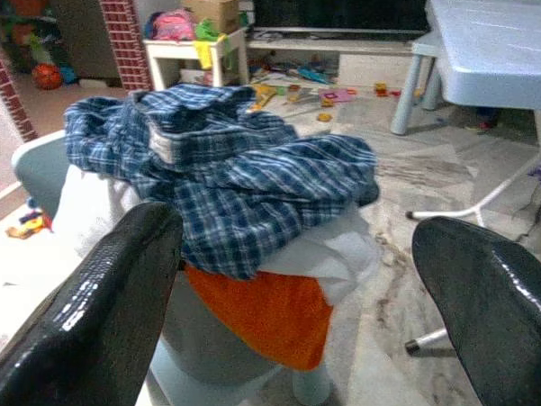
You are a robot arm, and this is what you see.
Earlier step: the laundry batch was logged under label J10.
> how far is it point [356, 345] to the white garment at [347, 252]
66.1 centimetres
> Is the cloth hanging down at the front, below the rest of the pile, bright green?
No, the cloth hanging down at the front is orange.
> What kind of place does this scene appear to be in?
A cluttered room in a home
> Point [143, 365] or point [356, 345]: which one is farther away from the camera?
Point [356, 345]
> Tell me if the white garment at [347, 252] is beyond 70 centimetres from the camera.
No
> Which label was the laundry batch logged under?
The laundry batch was logged under label J10.
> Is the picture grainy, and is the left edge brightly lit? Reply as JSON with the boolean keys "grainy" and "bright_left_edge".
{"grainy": true, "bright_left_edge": true}
